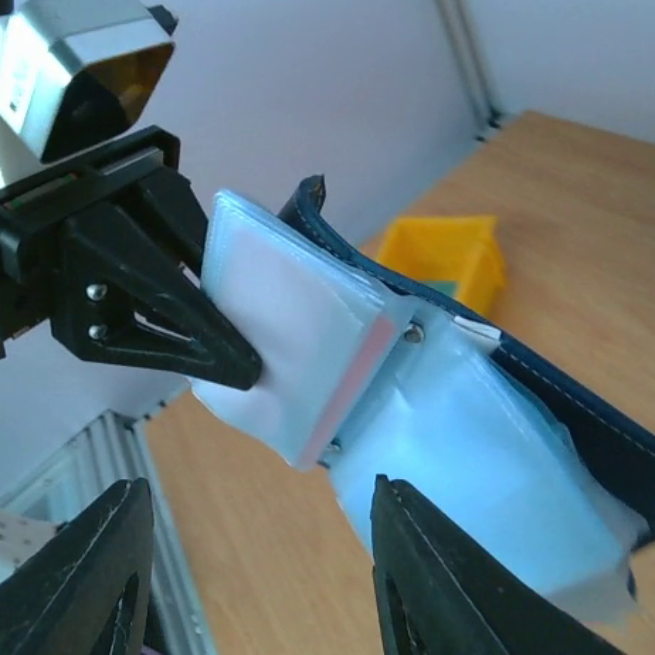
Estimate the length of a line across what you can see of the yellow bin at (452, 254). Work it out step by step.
Real size ~ 13.0 cm
Edge pixels: (396, 220), (503, 273)
Apparent size = sqrt((503 - 396)**2 + (273 - 220)**2) = 119 px
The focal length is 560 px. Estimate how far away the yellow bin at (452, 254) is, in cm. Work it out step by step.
Depth = focal length * real size / apparent size = 560 * 13.0 / 119 = 61.2 cm
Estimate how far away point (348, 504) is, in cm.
20.1
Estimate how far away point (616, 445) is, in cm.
13.0
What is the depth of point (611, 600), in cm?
14.0
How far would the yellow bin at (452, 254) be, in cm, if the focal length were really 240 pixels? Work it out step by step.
Depth = focal length * real size / apparent size = 240 * 13.0 / 119 = 26.2 cm
